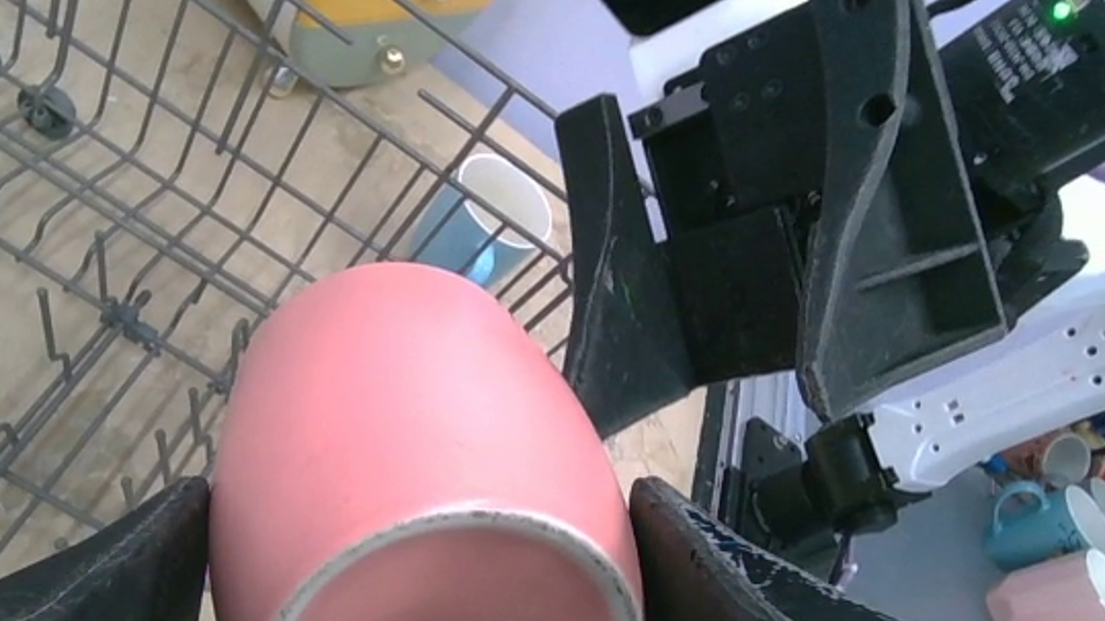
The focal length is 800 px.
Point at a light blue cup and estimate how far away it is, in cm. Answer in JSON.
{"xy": [458, 236], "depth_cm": 56.3}
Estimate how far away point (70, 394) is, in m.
0.45
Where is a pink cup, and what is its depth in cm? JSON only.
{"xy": [1060, 599], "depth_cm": 78.4}
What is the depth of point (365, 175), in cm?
67.6
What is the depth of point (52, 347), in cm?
45.6
